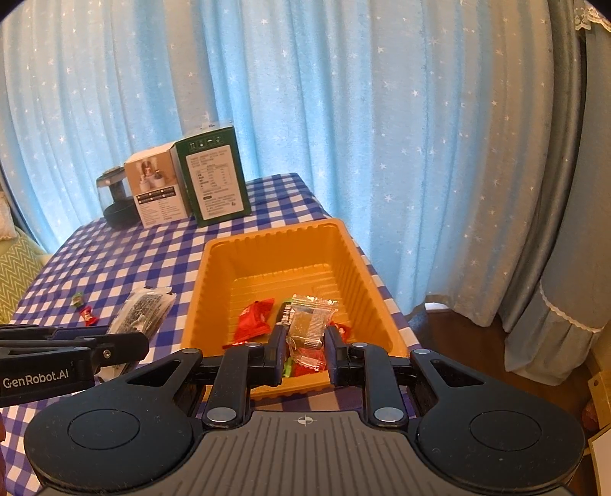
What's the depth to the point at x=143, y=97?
Approximately 732 mm.
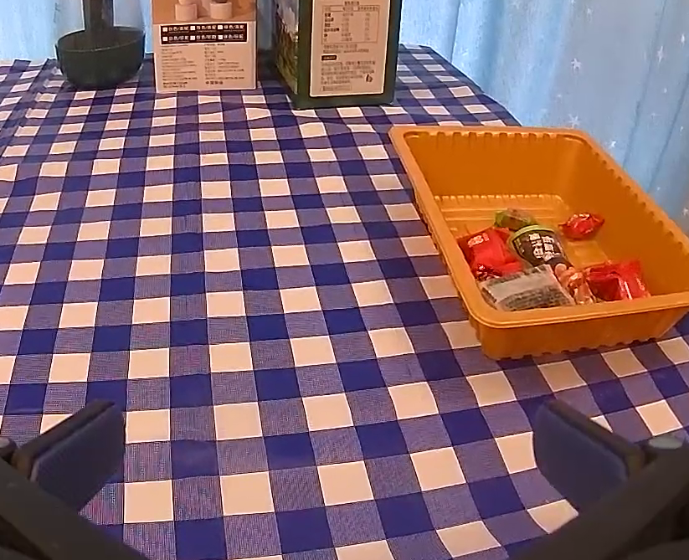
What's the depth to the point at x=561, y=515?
Approximately 333 mm.
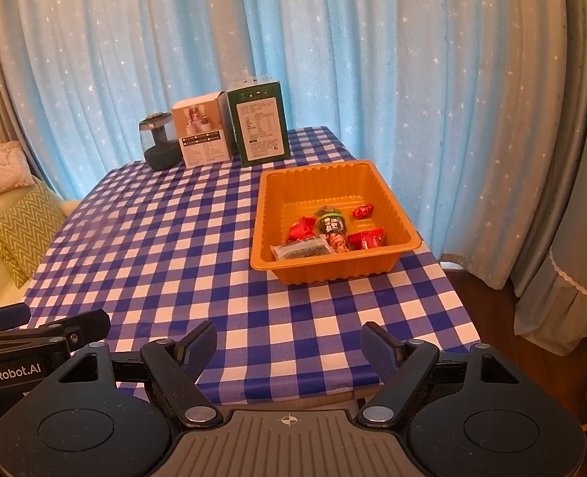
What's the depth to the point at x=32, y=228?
Approximately 1046 mm.
